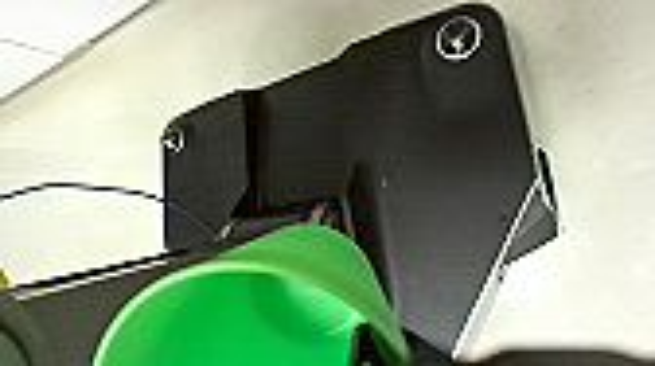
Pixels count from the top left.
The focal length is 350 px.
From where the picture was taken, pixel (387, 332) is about 0.109m away.
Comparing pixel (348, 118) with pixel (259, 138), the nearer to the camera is pixel (348, 118).
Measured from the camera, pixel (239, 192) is 0.629m away.
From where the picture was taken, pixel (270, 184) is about 0.637m away.
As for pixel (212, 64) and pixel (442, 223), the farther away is pixel (212, 64).
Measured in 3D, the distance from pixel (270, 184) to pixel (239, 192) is 0.057m.
